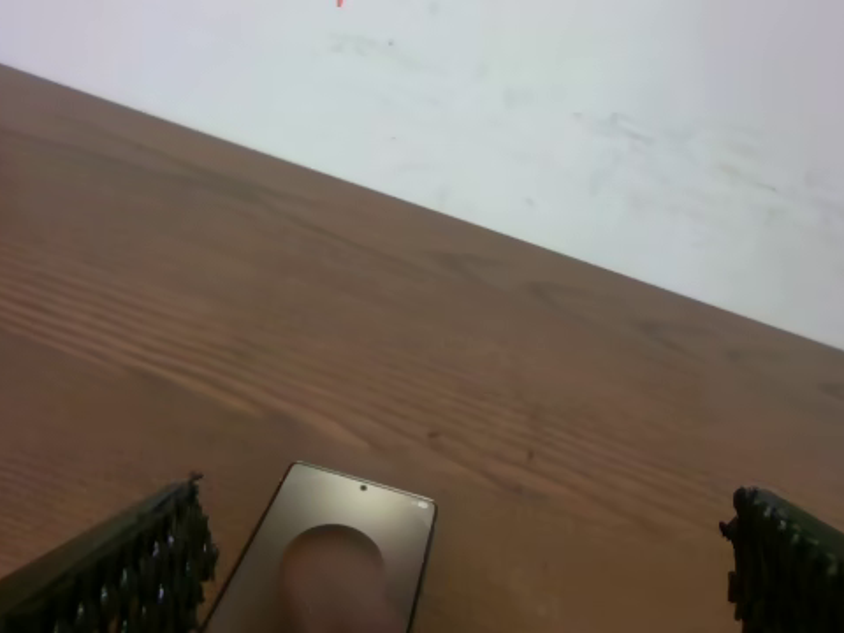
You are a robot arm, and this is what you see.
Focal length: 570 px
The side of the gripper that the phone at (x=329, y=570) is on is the left.
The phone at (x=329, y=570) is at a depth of 0.244 m.
